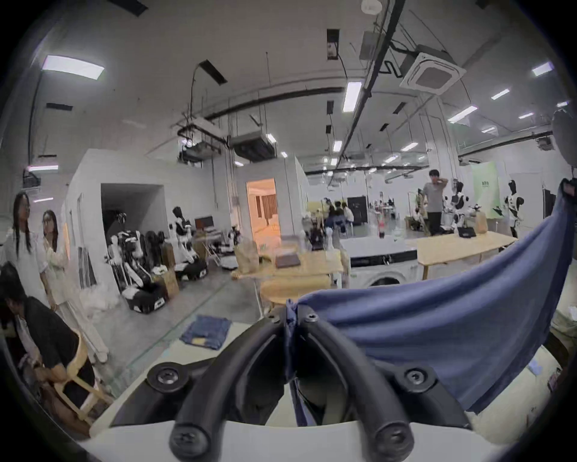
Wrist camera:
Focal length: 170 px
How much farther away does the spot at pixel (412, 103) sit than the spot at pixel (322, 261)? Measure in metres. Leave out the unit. 2.90
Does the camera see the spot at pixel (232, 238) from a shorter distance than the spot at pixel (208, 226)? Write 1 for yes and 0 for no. 1
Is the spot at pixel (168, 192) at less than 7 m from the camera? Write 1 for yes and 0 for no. 1
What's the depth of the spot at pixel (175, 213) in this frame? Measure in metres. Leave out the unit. 3.02
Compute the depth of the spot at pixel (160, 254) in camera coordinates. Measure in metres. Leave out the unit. 3.48
